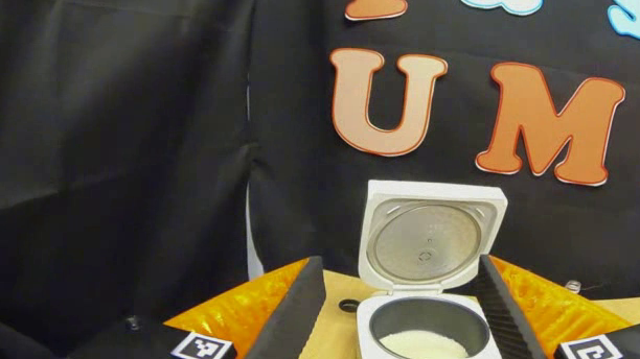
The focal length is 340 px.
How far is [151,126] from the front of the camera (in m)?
0.748

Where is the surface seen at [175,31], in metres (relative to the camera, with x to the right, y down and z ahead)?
(-0.397, -0.397, 0.726)

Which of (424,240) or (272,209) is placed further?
(272,209)

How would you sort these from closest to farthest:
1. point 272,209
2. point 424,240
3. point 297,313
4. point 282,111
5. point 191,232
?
point 297,313, point 424,240, point 191,232, point 282,111, point 272,209

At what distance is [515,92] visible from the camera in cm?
68.8

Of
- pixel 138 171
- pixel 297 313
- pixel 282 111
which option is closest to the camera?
pixel 297 313

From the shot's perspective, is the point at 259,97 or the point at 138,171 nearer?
the point at 138,171

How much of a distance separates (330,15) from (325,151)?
470 mm

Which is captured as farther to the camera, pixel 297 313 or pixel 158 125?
pixel 158 125

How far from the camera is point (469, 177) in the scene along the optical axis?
0.807 meters

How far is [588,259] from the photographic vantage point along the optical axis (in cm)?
69.8

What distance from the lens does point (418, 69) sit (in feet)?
2.597

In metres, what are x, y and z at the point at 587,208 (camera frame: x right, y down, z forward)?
(0.685, 0.119, 0.674)

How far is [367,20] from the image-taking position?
0.827m

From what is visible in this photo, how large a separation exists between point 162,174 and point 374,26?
732mm

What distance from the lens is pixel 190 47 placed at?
0.791m

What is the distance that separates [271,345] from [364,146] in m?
0.863

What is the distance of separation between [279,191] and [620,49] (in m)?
1.149

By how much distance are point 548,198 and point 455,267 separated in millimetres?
389

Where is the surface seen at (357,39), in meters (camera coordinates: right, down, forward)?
(0.091, -0.445, 0.856)

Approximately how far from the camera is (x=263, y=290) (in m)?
0.131

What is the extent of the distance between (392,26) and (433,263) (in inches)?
27.12

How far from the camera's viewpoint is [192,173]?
2.994 feet
